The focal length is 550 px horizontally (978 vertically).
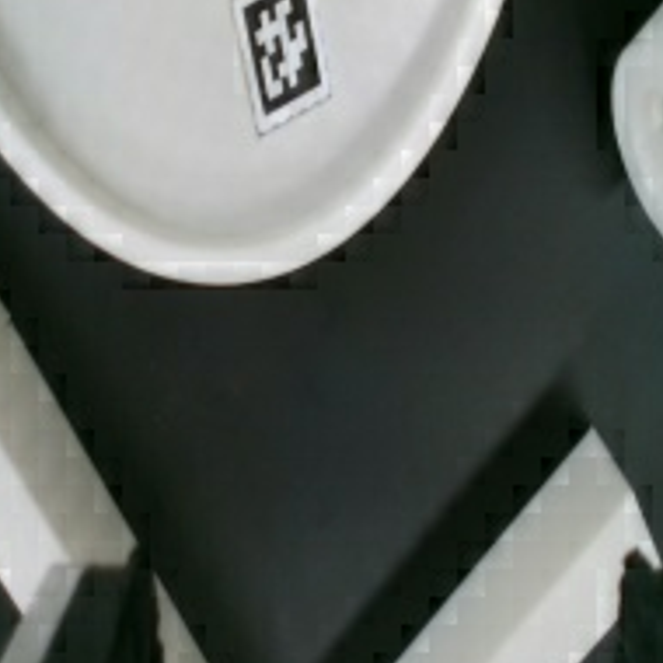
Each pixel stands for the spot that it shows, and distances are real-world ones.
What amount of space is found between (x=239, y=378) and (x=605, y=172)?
134 mm

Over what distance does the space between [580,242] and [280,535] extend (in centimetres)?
12.4

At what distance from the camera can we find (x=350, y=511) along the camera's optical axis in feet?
0.682

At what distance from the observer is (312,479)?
205 mm

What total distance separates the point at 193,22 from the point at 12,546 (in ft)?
0.354

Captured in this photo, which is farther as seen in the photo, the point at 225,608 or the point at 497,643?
the point at 225,608

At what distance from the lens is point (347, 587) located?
21.3cm

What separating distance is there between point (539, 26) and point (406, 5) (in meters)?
0.044

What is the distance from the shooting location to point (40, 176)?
165mm

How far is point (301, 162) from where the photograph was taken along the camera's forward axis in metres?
0.175

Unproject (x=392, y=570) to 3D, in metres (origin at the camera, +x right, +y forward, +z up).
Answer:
(0.024, 0.213, -0.052)

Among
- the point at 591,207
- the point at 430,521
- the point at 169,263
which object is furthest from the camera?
the point at 430,521

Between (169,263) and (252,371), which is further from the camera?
(252,371)

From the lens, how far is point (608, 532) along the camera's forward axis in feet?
0.594

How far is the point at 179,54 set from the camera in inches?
6.61

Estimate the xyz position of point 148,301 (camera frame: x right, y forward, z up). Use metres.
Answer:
(-0.063, 0.193, 0.006)

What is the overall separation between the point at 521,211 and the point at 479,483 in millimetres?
59

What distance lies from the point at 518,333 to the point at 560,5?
64 mm

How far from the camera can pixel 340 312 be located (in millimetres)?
194

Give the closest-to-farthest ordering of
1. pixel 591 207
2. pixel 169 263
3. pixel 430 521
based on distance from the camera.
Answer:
pixel 169 263 < pixel 591 207 < pixel 430 521

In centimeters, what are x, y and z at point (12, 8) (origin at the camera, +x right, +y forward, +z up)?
(-9.0, 15.8, 5.1)

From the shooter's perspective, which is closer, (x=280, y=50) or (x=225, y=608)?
(x=280, y=50)

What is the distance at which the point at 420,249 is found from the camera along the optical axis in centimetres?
19.1
